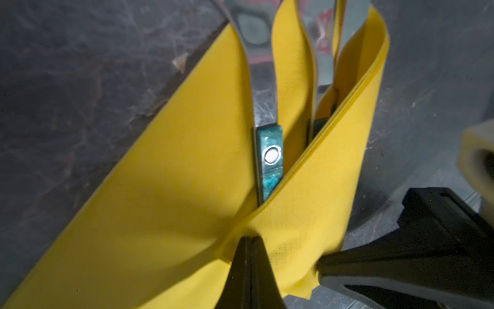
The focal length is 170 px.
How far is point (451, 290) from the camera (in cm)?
8.7
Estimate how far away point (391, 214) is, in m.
0.198
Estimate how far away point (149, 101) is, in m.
0.061
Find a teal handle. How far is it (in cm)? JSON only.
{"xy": [268, 133], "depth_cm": 7.4}
